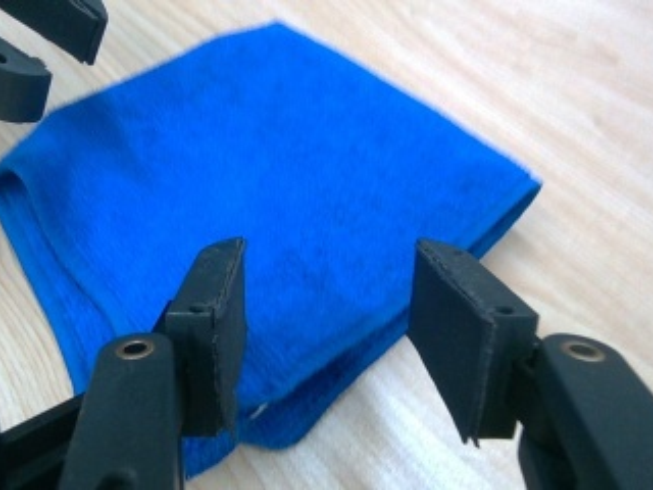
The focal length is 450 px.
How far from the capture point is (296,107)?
178 mm

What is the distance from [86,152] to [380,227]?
11.6 centimetres

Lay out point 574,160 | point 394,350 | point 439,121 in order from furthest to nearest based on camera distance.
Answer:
point 574,160 → point 439,121 → point 394,350

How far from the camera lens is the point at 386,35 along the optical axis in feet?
0.820

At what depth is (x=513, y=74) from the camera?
239mm

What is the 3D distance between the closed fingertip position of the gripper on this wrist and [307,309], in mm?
20

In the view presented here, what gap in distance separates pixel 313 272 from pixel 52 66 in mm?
192

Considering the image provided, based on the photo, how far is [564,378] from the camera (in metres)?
0.062

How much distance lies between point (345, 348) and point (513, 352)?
53 millimetres

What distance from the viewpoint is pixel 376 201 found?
15.7 centimetres

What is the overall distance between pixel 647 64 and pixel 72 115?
288 mm

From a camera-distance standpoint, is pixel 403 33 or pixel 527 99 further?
pixel 403 33

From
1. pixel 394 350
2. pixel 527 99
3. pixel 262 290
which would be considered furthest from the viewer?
pixel 527 99

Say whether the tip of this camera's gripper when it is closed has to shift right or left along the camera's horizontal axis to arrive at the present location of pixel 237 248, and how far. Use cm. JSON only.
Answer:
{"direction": "left", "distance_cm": 1.9}

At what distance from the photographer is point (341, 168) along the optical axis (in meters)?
0.165

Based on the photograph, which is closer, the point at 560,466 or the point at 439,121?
the point at 560,466

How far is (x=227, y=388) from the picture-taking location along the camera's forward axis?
0.245 ft

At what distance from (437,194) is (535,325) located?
0.300 ft

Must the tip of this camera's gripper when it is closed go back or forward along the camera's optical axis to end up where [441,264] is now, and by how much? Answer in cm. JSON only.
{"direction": "back", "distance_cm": 2.3}

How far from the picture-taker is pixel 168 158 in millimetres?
167

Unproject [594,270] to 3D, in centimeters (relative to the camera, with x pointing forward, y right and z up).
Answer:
(17.7, 10.2, -1.0)

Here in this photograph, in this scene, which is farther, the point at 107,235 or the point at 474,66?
the point at 474,66

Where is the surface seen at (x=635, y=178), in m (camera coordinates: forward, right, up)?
(0.204, 0.135, 0.029)

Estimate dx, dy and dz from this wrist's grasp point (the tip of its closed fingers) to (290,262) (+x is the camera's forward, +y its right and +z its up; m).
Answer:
(0.027, -0.011, 0.001)

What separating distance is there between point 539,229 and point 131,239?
15.7 cm

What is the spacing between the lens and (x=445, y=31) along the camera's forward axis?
0.256 metres

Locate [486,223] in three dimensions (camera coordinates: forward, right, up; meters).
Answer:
(0.148, 0.052, 0.007)
